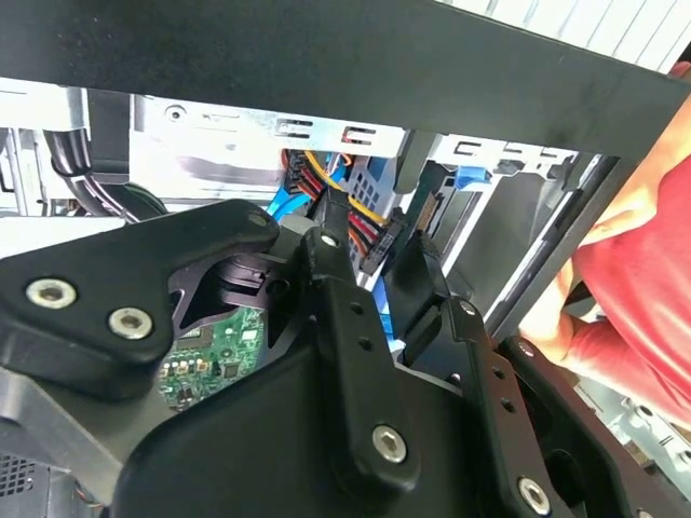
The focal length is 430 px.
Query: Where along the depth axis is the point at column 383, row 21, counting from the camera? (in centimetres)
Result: The camera is 11.3 cm from the point at column 383, row 21.
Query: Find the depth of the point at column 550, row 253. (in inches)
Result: Looks like 8.9 in.
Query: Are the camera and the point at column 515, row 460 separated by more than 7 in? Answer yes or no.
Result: No
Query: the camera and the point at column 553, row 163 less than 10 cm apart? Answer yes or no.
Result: No
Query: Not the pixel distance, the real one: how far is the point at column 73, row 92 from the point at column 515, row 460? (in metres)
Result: About 0.122 m.
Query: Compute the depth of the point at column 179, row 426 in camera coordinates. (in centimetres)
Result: The camera is 6.2 cm from the point at column 179, row 426.
